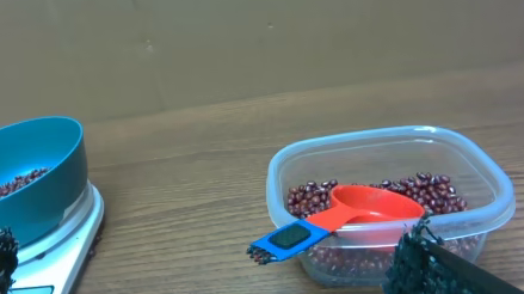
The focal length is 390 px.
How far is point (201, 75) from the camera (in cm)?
62.6
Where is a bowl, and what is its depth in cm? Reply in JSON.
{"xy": [38, 142], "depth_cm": 44.7}
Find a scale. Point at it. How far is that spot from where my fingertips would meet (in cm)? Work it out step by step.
Where the fingertips would meet: pixel (206, 251), depth ≈ 9.5 cm
Scale: pixel (55, 256), depth ≈ 35.1 cm
Ahead = object depth - fingertip depth = 35.1 - 9.5 = 25.6 cm
Right of the fingertips ≈ -13.8 cm
Down from the fingertips ≈ 9.9 cm
Distance = √(ahead² + right² + down²) = √(25.6² + (-13.8)² + 9.9²) = 30.7 cm
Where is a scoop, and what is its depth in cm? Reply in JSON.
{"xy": [381, 201], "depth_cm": 30.4}
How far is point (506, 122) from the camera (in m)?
0.430
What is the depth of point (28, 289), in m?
0.323
